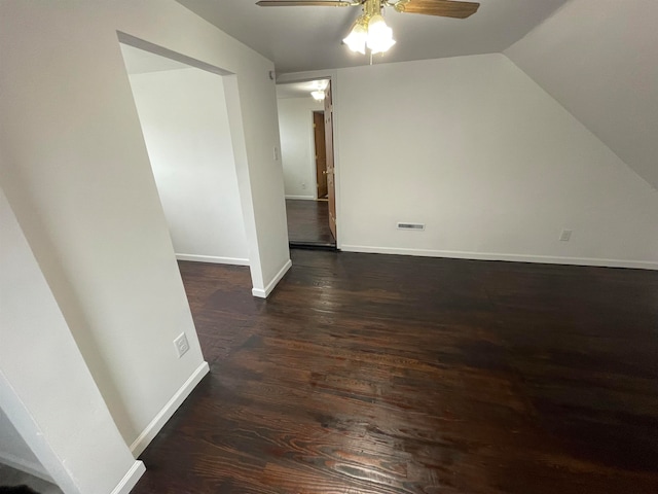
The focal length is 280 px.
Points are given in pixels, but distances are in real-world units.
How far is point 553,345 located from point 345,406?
163 centimetres

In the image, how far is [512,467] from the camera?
1.33m

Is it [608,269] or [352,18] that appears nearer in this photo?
[352,18]

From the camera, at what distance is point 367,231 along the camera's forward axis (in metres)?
3.74

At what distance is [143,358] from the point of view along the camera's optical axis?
1.44 meters

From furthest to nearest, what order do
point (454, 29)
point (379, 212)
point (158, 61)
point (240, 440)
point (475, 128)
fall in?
1. point (379, 212)
2. point (475, 128)
3. point (158, 61)
4. point (454, 29)
5. point (240, 440)

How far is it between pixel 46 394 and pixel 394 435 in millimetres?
1500

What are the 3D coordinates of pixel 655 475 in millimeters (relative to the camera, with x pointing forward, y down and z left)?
(1271, 1045, -1491)

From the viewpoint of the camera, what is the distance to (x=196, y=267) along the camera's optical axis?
3.56 meters

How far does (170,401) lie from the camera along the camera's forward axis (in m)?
1.63

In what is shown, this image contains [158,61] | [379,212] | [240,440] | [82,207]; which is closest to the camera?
[82,207]

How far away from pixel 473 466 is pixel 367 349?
2.96ft

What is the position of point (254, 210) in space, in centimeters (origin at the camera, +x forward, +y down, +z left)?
(254, -33, 68)

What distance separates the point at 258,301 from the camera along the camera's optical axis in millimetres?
2766

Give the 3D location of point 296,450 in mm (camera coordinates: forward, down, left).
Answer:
(1430, 1043, 166)

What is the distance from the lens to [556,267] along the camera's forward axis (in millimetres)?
3191

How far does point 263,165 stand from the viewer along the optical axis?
267cm

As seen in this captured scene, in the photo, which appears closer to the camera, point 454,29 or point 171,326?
point 171,326

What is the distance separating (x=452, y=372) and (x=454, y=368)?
37mm

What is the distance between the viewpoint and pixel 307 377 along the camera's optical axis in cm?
186

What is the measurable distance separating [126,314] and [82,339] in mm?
196

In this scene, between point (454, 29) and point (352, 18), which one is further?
point (454, 29)

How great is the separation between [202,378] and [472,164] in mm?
3328
